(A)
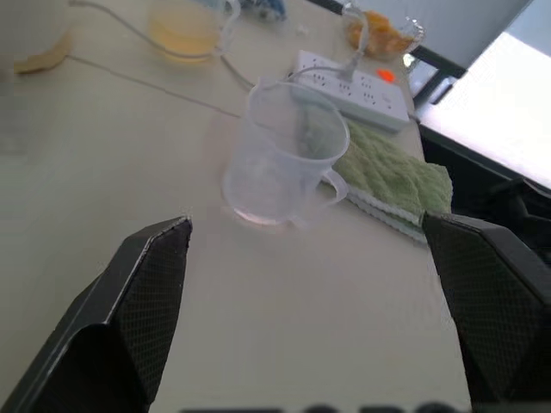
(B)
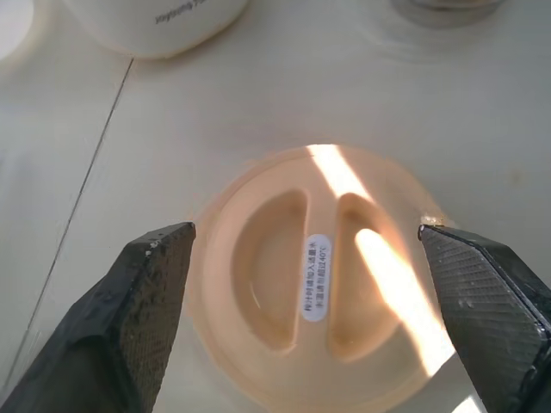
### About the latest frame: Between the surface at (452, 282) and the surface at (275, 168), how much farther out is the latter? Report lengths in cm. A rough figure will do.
8

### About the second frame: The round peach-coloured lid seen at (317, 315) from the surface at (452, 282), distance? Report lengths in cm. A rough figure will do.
6

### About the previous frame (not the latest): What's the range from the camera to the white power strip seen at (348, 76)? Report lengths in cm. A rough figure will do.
52

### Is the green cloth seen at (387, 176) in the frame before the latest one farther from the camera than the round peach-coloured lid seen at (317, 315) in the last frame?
Yes

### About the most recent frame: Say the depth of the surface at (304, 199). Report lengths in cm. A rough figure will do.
15

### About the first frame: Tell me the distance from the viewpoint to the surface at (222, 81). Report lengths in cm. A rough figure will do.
45

